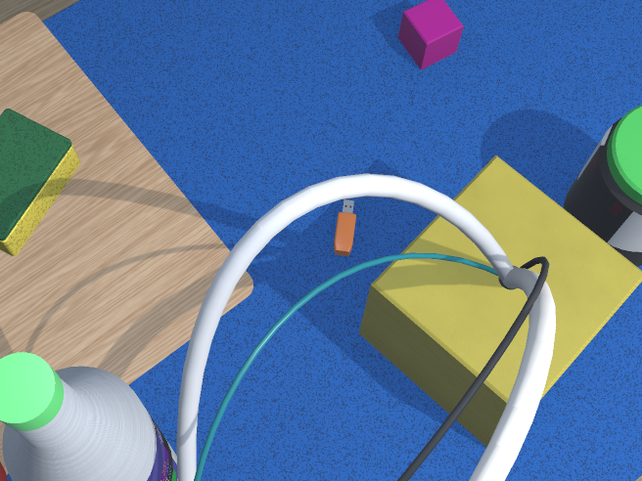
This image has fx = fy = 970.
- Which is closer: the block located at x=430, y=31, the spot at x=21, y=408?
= spot at x=21, y=408
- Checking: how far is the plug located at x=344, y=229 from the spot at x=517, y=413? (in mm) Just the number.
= 357
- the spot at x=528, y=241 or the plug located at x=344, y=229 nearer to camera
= spot at x=528, y=241
